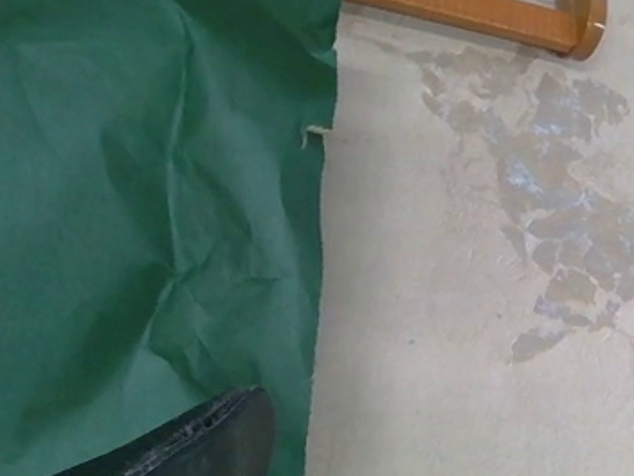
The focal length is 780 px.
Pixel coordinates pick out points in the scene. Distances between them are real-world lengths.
* **direct distance pixel (443, 210)–pixel (235, 365):** 0.168m
* **sensor-to-pixel (235, 365) distance:** 0.260m
* **farther of pixel (15, 320) and pixel (350, 141):** pixel (350, 141)
* **farthest of pixel (443, 210) and pixel (71, 103):** pixel (443, 210)
* **pixel (123, 173) vs pixel (579, 251) nearer:** pixel (123, 173)
